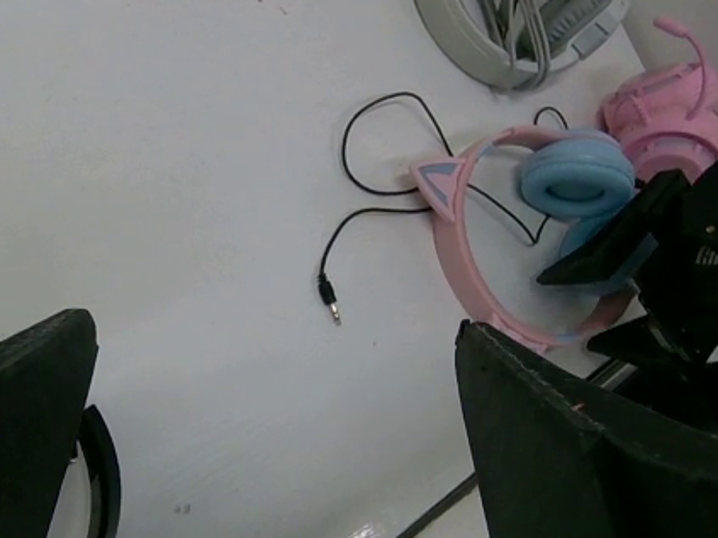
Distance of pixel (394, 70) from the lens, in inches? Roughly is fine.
I'd estimate 21 in.
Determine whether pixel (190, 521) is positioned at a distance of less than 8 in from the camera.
No.
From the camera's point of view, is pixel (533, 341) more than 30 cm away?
Yes.
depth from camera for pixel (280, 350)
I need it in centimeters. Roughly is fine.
About 40 cm.
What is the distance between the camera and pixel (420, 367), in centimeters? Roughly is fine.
47 cm from the camera.
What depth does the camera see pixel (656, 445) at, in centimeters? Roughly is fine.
Close to 8 cm.
